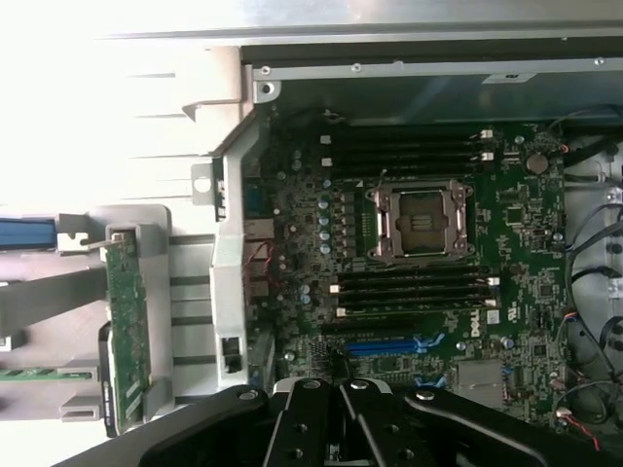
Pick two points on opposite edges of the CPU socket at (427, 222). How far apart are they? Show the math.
Actual span ≈ 8.4 cm
Endpoints: (377, 224), (465, 221)
Apparent span = √((465 − 377)² + (224 − 221)²) = 88 px
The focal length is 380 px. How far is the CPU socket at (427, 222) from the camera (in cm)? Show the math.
Distance = focal length × actual span / apparent span = 380 × 8.4 / 88 = 36.3 cm
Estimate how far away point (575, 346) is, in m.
0.378
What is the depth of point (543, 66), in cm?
21.2
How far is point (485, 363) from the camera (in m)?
0.364
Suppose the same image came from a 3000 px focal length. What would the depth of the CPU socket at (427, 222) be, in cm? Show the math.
Distance = focal length × actual span / apparent span = 3000 × 8.4 / 88 = 286.4 cm
